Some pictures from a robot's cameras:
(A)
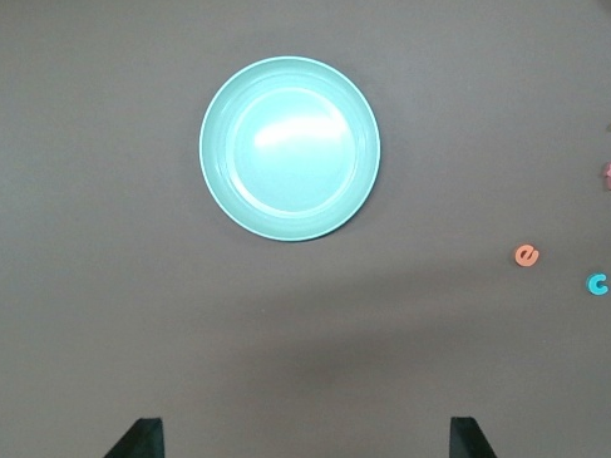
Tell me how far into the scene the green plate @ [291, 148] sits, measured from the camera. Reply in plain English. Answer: The green plate @ [291, 148] has a depth from the camera of 54.8 centimeters.
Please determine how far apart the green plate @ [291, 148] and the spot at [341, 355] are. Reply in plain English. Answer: The straight-line distance between the green plate @ [291, 148] and the spot at [341, 355] is 24.9 centimeters.
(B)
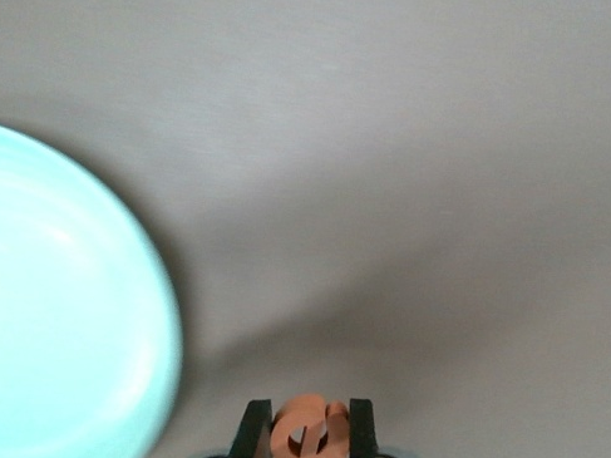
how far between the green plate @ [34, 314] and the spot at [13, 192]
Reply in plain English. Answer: Going straight from the green plate @ [34, 314] to the spot at [13, 192] covers 5.8 centimeters.
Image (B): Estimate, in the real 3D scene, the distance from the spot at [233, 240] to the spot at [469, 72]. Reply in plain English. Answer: A straight line from the spot at [233, 240] to the spot at [469, 72] would be 14.3 centimeters long.
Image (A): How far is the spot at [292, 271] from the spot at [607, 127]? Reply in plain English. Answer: The straight-line distance between the spot at [292, 271] and the spot at [607, 127] is 39.2 centimeters.
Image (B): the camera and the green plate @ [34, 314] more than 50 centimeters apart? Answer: no
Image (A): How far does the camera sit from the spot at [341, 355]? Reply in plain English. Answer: The camera sees the spot at [341, 355] at a depth of 57.6 centimeters.
